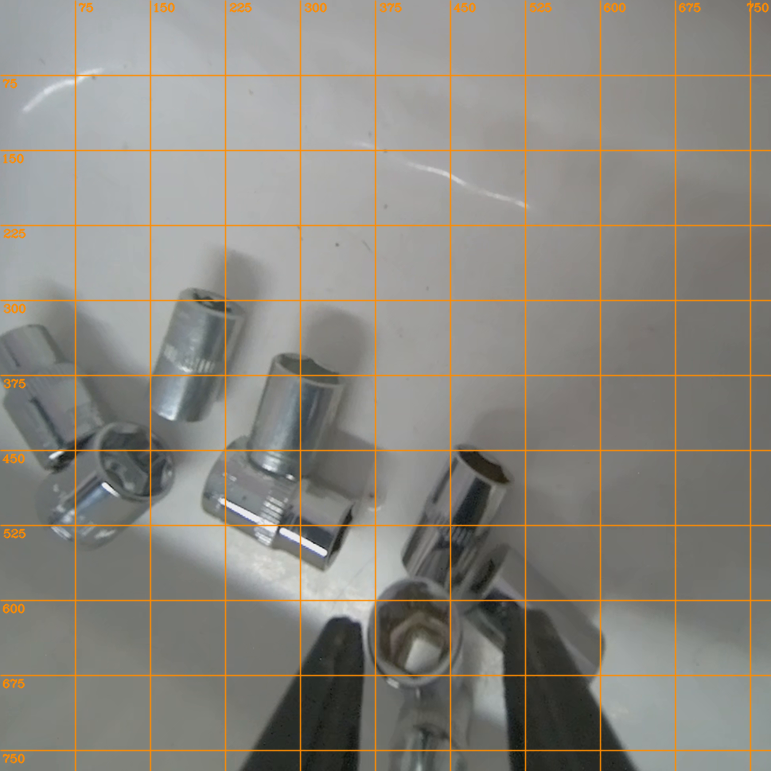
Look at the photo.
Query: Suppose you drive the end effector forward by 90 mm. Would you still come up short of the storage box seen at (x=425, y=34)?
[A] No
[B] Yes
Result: A
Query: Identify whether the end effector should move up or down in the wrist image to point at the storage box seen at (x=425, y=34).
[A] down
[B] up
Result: B
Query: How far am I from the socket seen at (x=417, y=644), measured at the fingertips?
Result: 2 mm
